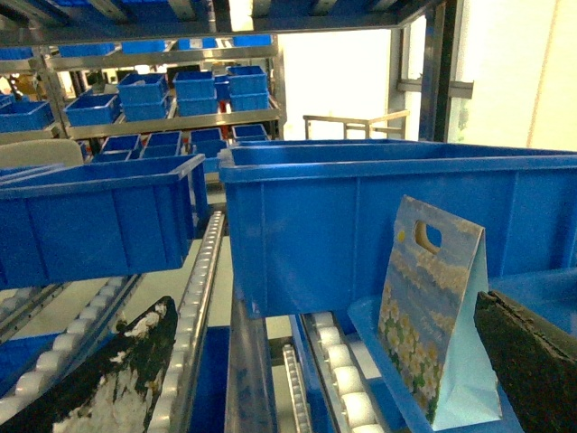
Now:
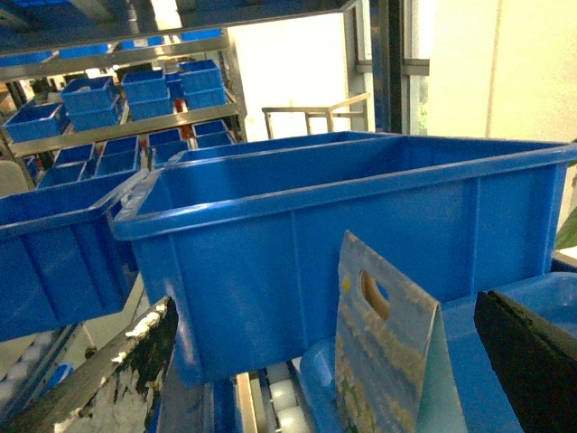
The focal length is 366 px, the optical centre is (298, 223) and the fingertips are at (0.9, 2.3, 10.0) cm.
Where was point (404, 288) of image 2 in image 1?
[455, 224]
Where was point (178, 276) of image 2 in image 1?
[262, 218]
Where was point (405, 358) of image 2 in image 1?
[452, 276]
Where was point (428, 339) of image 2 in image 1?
[473, 255]
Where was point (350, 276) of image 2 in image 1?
[406, 228]
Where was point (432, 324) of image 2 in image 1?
[477, 245]
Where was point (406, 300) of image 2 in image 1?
[457, 232]
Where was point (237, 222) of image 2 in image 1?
[315, 181]
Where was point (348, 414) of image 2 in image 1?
[389, 346]
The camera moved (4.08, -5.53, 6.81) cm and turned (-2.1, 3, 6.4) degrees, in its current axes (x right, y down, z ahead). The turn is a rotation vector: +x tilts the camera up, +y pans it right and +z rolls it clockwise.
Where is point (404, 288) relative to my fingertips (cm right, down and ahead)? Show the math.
Same point in image 1: (455, 224)
Lens distortion: small
With the camera's turn undone = (455, 224) rotated by (2.1, -3, -6.4) degrees = (431, 195)
Shift in y = 195 - 288 = -93 px
Pixels from centre = 195 - 223 = -28 px
Depth = (focal length × move down - pixels from centre × move ahead) / shift = (366 × (-5.53) - (-28) × 6.81) / (-93) = (-2023.98 - (-190.68)) / (-93) = -1833.3 / (-93) = 19.7 cm
Right of the camera = (x - centre x) × depth / focal length = (404 - 298) × 19.7 / 366 = 5.7 cm
Down from the camera = (y - centre y) × depth / focal length = (288 - 223) × 19.7 / 366 = 3.5 cm
Offset = (right, down, depth) - fingertips = (5.7, 3.5, 19.7) - (0.9, 2.3, 10.0) = (4.8, 1.2, 9.7) cm
Between the fingers? no
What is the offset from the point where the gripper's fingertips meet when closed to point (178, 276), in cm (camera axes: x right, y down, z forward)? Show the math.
Same point in image 1: (262, 218)
Lens distortion: small
With the camera's turn undone = (262, 218) rotated by (2.1, -3, -6.4) degrees = (241, 210)
Shift in y = 210 - 276 = -66 px
Pixels from centre = 210 - 223 = -13 px
Depth = (focal length × move down - pixels from centre × move ahead) / shift = (366 × (-5.53) - (-13) × 6.81) / (-66) = (-2023.98 - (-88.53)) / (-66) = -1935.45 / (-66) = 29.3 cm
Right of the camera = (x - centre x) × depth / focal length = (178 - 298) × 29.3 / 366 = -9.6 cm
Down from the camera = (y - centre y) × depth / focal length = (276 - 223) × 29.3 / 366 = 4.2 cm
Offset = (right, down, depth) - fingertips = (-9.6, 4.2, 29.3) - (0.9, 2.3, 10.0) = (-10.5, 1.9, 19.3) cm
Between the fingers? no
